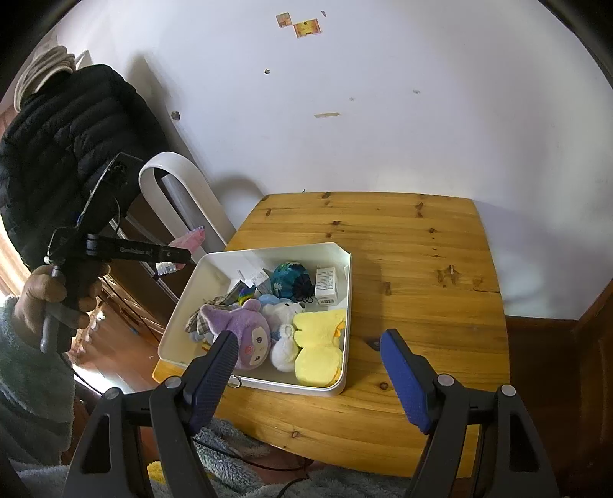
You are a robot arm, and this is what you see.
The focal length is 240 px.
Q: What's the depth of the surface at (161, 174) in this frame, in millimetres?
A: Somewhere near 670 millimetres.
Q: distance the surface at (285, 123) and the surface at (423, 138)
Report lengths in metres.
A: About 0.364 metres apart.
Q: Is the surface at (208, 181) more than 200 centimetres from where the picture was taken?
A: No.
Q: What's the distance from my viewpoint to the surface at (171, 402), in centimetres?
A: Estimated at 6.1 centimetres.
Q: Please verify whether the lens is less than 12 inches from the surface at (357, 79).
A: No.
